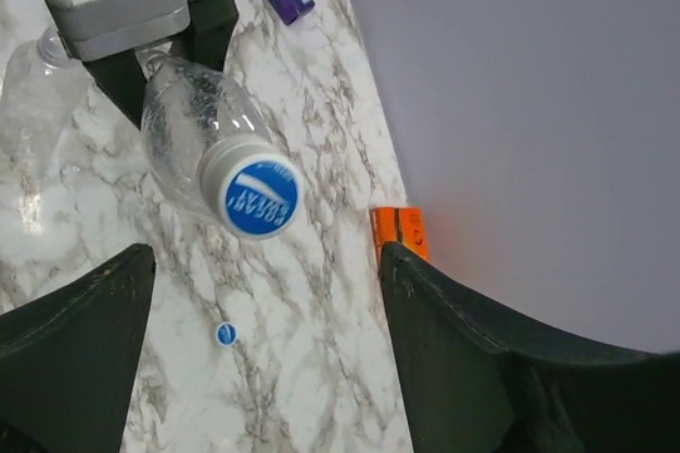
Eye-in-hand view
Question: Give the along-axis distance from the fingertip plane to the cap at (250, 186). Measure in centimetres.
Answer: 1.7

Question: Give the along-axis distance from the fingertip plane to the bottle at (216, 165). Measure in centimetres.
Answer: 2.6

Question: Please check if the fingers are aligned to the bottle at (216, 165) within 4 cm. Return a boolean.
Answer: true

